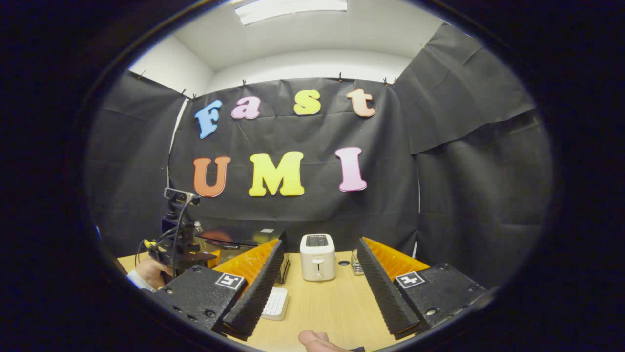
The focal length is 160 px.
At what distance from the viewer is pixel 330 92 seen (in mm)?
1019

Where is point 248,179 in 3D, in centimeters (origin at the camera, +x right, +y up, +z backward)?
(-43.3, 0.3, -95.3)

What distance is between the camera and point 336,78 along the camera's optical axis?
1025mm

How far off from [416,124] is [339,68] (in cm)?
88.7

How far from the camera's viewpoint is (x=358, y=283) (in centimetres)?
49.1

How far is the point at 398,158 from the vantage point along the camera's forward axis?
37.50 inches

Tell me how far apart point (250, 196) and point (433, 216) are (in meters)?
1.152

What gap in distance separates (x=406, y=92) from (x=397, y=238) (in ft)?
3.914

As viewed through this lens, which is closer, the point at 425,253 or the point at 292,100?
the point at 425,253

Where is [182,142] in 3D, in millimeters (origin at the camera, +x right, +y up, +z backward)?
(-1016, 327, -854)

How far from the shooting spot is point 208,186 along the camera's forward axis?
898 mm

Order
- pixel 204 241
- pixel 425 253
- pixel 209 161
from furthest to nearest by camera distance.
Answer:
1. pixel 209 161
2. pixel 425 253
3. pixel 204 241

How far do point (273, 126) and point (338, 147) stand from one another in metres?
0.471

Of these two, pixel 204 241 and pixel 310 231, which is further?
pixel 310 231

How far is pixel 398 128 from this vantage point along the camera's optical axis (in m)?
0.967

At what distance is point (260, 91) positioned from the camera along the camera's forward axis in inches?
39.73

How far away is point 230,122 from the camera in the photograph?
98.0 centimetres

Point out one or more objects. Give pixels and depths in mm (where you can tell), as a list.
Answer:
- oven [239, 242]
- toaster [317, 256]: 523 mm
